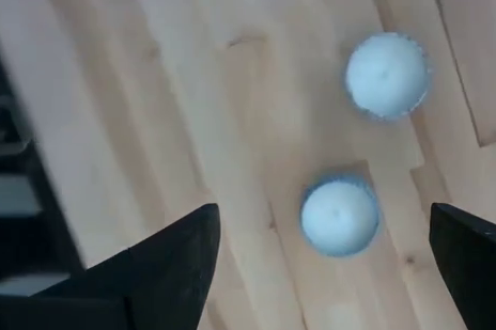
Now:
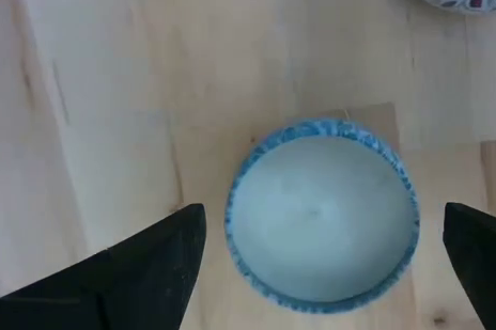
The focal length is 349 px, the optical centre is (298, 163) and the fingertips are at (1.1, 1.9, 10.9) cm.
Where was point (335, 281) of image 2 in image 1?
[349, 242]
